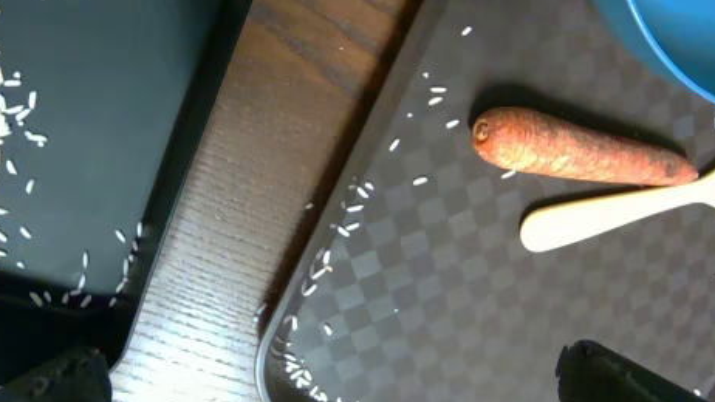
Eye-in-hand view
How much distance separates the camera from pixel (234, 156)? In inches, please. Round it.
~8 inches
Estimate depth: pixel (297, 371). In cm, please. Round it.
~24 centimetres
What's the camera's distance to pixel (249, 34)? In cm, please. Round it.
~19 centimetres
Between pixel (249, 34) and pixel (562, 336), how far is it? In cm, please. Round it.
~22 centimetres
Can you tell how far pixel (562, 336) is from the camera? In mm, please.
~279 millimetres
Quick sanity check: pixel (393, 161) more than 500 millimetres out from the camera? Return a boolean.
false
